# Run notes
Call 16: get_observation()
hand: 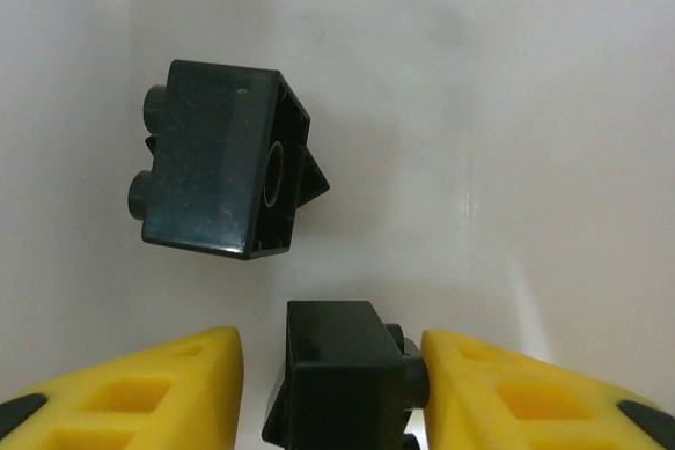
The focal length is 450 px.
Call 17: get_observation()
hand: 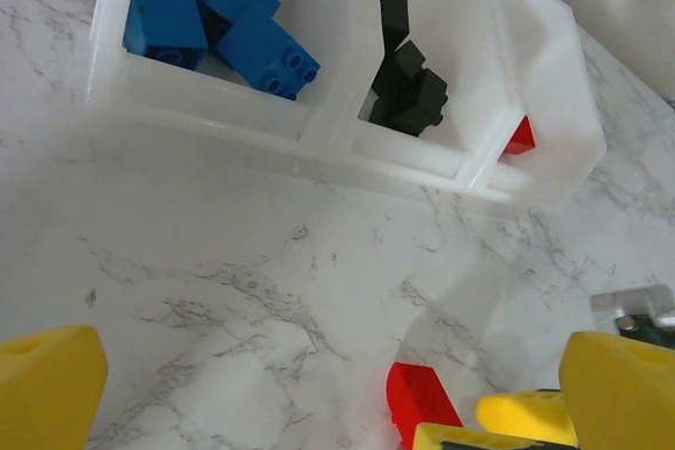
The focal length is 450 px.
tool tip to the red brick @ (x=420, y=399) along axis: 0.103 meters
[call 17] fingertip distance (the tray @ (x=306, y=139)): 0.167 meters
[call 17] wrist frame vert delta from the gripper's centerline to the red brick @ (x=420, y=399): down 0.147 meters
